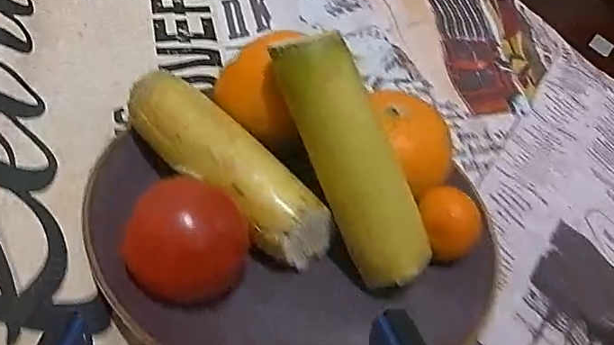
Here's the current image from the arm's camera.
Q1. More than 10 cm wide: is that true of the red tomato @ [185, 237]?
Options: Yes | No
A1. No

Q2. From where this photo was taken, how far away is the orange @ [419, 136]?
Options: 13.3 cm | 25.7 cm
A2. 25.7 cm

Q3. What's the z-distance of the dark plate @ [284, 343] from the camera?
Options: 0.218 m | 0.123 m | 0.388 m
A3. 0.218 m

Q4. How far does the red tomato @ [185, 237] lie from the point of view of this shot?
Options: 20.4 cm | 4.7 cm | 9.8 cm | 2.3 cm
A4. 20.4 cm

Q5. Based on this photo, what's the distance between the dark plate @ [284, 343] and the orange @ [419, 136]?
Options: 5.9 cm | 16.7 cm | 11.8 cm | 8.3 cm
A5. 11.8 cm

